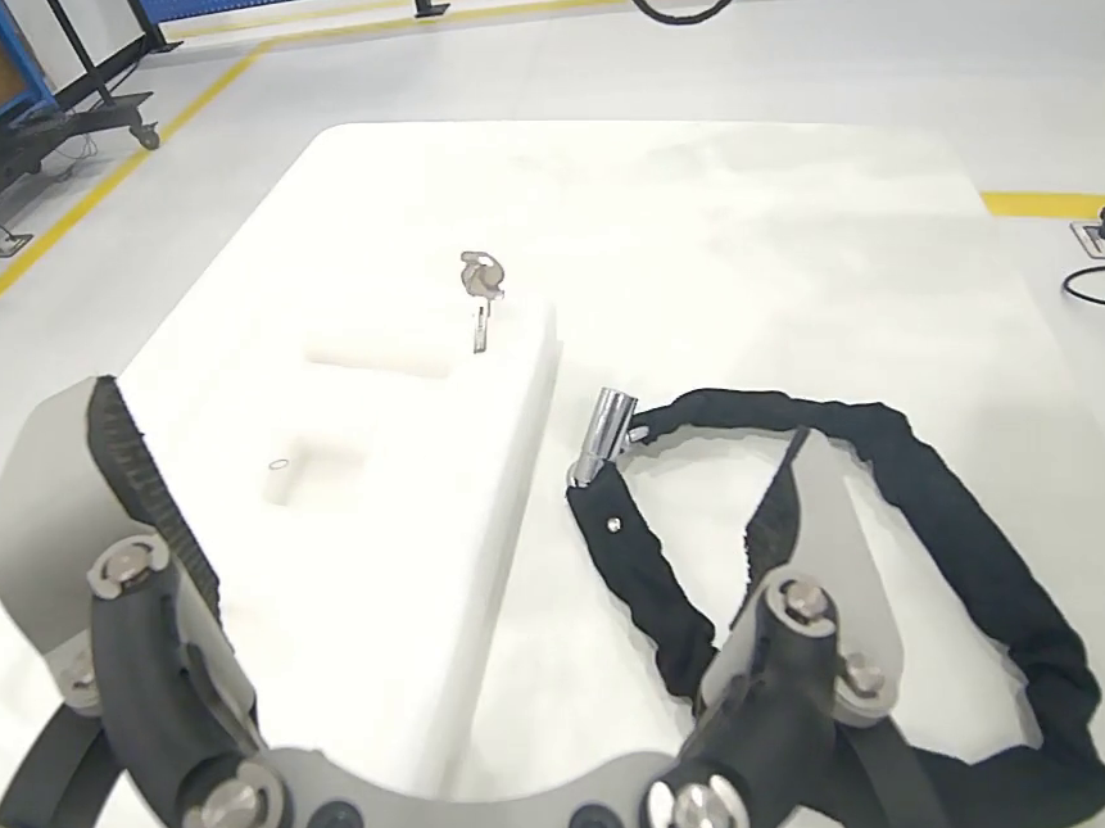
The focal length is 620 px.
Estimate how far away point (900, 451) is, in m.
0.293
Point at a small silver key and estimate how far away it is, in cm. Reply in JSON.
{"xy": [481, 275], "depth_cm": 35.1}
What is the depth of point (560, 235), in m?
0.486
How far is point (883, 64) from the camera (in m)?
1.778
